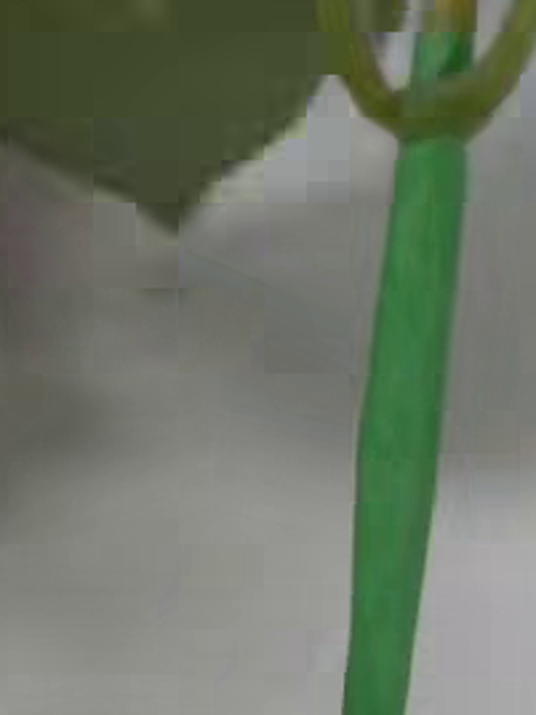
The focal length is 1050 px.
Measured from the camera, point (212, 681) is 171 millimeters away.
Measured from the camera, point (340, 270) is 174 millimeters away.
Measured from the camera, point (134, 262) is 180 millimeters away.
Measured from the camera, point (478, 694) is 163 millimeters away.
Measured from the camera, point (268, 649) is 170 millimeters away.
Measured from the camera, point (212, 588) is 173 millimeters away.
